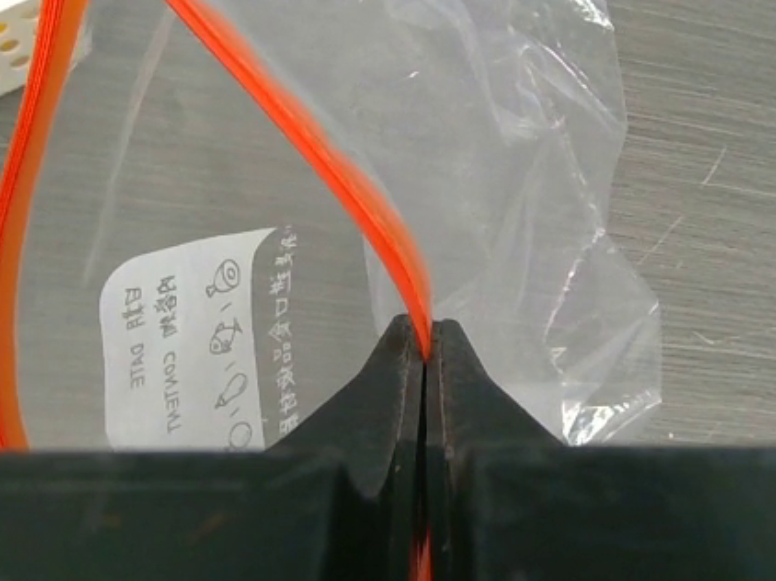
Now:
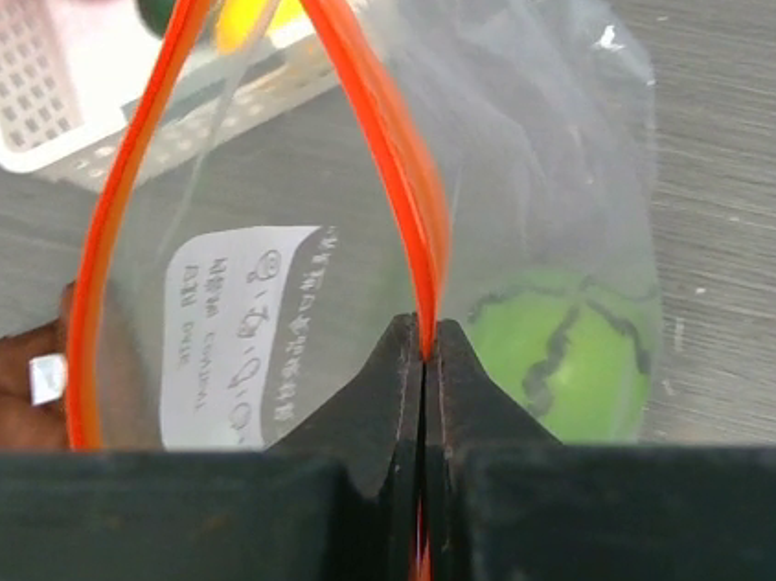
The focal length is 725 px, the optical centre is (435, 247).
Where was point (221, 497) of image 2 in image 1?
on the gripper
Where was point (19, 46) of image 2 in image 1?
out of view
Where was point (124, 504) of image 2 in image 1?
on the gripper
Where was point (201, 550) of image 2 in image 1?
on the gripper
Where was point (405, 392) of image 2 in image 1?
on the gripper
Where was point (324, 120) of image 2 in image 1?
out of view
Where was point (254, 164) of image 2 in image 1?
out of view
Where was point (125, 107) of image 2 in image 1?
out of view
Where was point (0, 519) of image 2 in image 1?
on the gripper
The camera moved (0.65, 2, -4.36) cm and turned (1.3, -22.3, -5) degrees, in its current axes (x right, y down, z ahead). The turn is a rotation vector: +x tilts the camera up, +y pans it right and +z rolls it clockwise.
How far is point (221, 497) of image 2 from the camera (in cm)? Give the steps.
Same point in image 1: it moves with the camera, so can't triangulate
Depth by eye ≈ 3.4 cm
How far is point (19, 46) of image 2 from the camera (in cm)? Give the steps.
Same point in image 1: out of view, so can't triangulate
Depth by eye ≈ 39.4 cm
